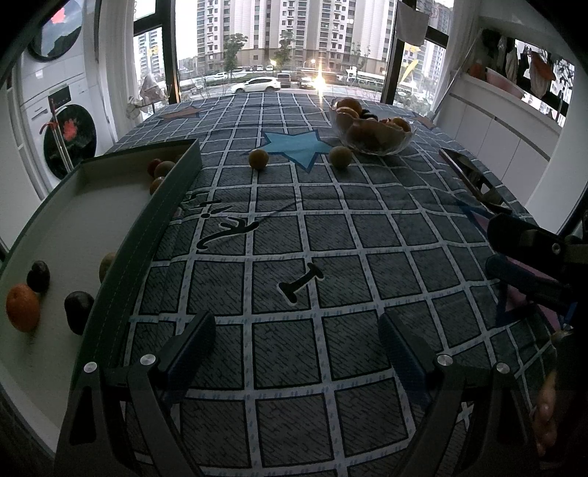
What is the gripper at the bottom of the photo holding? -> Nothing, it is empty
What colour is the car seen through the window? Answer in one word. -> White
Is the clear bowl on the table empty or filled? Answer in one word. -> Filled
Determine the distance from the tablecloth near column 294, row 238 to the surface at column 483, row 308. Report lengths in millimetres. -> 161 mm
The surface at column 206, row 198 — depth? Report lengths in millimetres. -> 189 mm
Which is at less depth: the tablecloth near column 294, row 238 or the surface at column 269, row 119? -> the tablecloth near column 294, row 238
